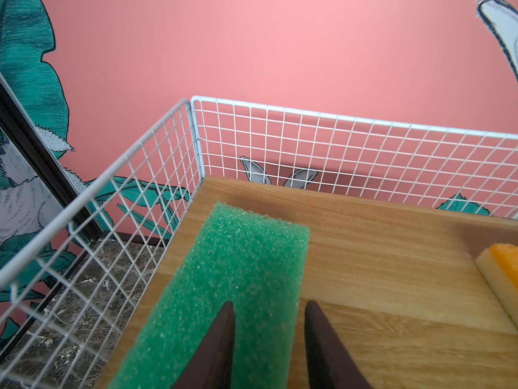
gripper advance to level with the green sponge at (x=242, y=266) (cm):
2.9
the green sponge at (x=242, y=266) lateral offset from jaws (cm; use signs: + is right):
-1.3
